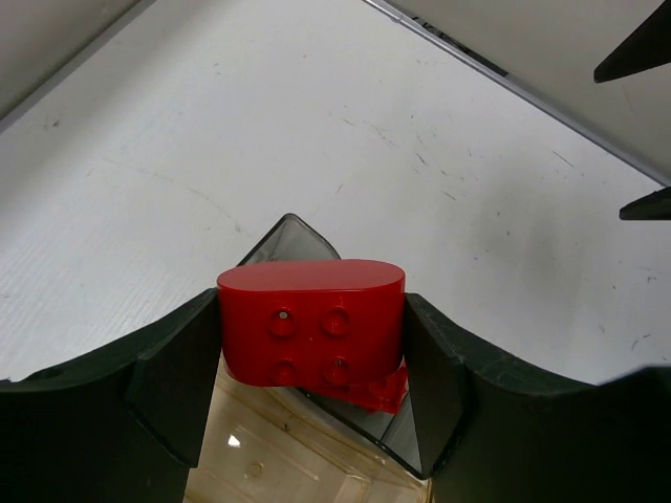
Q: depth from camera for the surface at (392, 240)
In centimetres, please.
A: 35.6 centimetres.
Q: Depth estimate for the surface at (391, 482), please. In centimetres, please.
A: 27.4 centimetres.
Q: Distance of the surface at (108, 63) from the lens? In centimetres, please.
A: 33.8 centimetres.
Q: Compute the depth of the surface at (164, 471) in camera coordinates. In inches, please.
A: 3.7 inches.
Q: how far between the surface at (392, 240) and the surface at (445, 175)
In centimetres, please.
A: 9.9 centimetres.
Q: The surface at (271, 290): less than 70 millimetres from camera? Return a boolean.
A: False
